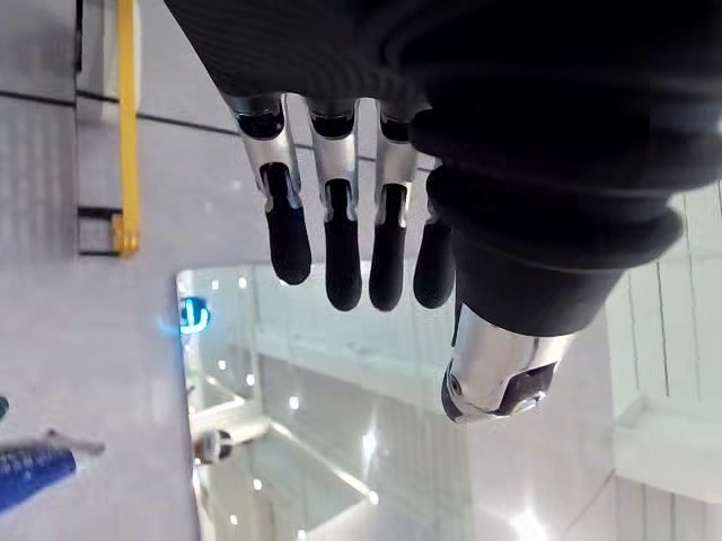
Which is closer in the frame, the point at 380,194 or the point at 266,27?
the point at 266,27

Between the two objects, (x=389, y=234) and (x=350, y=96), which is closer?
(x=350, y=96)

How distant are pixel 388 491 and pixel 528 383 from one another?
2.238 ft

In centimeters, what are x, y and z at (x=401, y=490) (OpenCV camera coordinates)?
(6.5, 43.9, 70.6)

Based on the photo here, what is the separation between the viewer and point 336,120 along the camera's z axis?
129 mm

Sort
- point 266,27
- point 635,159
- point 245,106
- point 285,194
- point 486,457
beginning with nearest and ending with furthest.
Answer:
1. point 635,159
2. point 266,27
3. point 245,106
4. point 285,194
5. point 486,457

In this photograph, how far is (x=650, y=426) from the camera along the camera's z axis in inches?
44.87

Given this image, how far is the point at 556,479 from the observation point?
1.113m

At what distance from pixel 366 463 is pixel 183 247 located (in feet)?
1.660

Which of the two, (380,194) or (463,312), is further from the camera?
(380,194)

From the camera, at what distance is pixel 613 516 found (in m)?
1.275

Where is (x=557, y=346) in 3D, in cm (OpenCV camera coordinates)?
(6.1, 2.2, 11.1)

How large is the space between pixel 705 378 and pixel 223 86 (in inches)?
59.08

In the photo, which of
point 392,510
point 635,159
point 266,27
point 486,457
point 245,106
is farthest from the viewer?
point 486,457

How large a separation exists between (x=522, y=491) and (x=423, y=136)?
1.213 metres

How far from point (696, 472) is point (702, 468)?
2.2cm

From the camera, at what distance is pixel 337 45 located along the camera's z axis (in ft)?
0.217

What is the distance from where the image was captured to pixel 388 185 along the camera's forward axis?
14.6 centimetres

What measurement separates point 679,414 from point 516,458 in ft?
1.960

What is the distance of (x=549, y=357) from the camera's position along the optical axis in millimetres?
116

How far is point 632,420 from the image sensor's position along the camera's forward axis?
1175 mm

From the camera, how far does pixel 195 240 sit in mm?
475

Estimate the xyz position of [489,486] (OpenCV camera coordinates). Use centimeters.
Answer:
(31.5, 54.5, 89.6)
